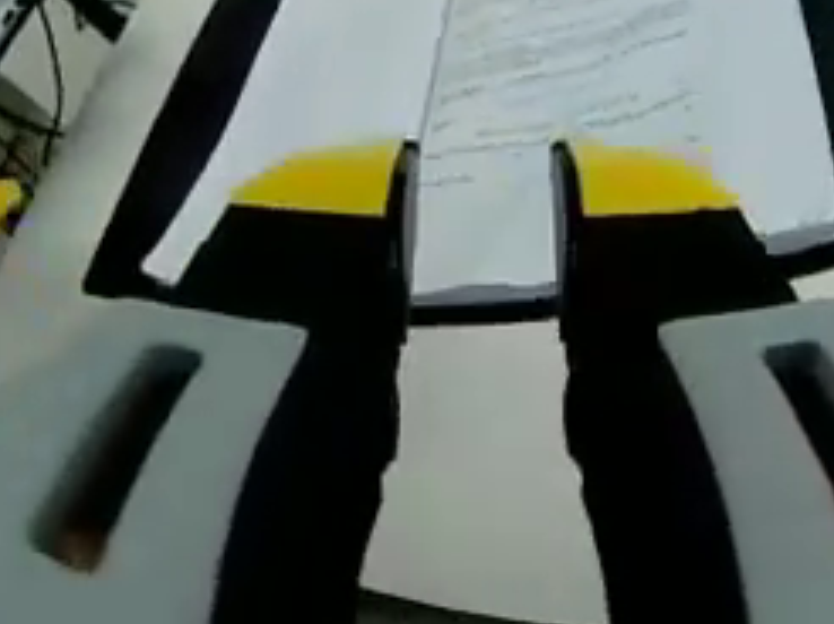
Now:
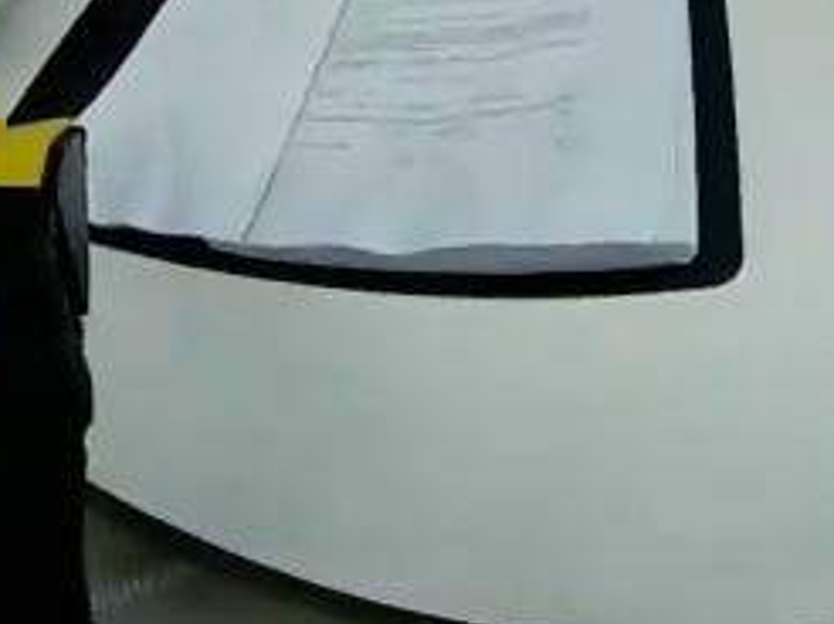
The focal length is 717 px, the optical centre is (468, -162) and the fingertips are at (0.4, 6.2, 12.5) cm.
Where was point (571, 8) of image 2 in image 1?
out of view
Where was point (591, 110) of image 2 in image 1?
[712, 100]
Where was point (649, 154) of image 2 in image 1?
[779, 135]
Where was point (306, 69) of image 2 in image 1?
[415, 105]
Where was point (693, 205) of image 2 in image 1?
[833, 179]
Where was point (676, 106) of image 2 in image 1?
[798, 80]
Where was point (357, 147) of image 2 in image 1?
[482, 178]
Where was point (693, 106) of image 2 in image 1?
[815, 76]
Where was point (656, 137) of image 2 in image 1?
[783, 116]
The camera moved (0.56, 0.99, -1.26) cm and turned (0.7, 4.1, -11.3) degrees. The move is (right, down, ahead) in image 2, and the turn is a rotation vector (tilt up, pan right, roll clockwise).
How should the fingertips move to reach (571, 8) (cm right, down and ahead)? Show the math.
Match in image 1: out of view, so can't triangulate
Depth by eye ≈ 32.0 cm
Right of the camera ≈ 4.7 cm
Down from the camera ≈ 7.8 cm
Offset = (right, down, depth) − fingertips = (4.7, 7.8, 32.0) − (0.4, 6.2, 12.5) = (4.3, 1.6, 19.5) cm
Would the fingertips close on that exact spot? no
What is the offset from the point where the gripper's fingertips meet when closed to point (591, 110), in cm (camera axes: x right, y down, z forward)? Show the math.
Match in image 1: (712, 100)
Lens distortion: too large to triangulate
Depth by eye ≈ 26.4 cm
Right of the camera ≈ 4.8 cm
Down from the camera ≈ 10.7 cm
Offset = (right, down, depth) − fingertips = (4.8, 10.7, 26.4) − (0.4, 6.2, 12.5) = (4.4, 4.5, 13.9) cm
Would the fingertips close on that exact spot? no
